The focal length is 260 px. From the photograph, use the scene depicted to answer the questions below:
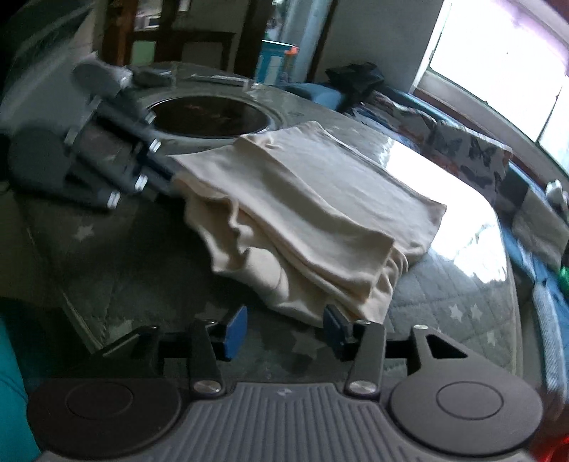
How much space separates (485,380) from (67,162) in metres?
0.216

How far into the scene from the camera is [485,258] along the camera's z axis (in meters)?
0.332

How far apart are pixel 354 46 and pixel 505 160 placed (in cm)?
142.7

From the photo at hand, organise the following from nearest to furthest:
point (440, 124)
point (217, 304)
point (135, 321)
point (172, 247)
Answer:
1. point (135, 321)
2. point (217, 304)
3. point (172, 247)
4. point (440, 124)

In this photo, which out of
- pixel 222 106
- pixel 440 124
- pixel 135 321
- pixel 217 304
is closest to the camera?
pixel 135 321

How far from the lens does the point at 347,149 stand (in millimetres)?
429

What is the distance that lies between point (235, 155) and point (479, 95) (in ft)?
9.118

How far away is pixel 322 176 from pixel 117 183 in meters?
0.258

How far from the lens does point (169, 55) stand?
2216 mm

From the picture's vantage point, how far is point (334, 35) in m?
1.586

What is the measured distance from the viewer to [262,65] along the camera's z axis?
275.4cm

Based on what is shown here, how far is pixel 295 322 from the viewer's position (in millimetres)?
186

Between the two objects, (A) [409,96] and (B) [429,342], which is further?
(A) [409,96]

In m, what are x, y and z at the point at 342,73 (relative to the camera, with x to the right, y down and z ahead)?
(0.397, -1.228, 1.539)

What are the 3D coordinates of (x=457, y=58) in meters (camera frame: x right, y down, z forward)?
(1.657, -1.826, 1.636)

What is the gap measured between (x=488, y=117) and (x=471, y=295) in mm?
2540

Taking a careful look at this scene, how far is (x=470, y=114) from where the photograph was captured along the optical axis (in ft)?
5.850

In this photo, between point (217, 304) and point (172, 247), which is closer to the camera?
point (217, 304)

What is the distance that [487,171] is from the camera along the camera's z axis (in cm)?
138.4

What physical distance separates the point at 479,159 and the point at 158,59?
3.476m

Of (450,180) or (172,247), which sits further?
(450,180)

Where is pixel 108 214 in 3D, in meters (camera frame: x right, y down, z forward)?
(-0.169, -0.031, 0.207)

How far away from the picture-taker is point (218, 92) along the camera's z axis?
1.777 feet
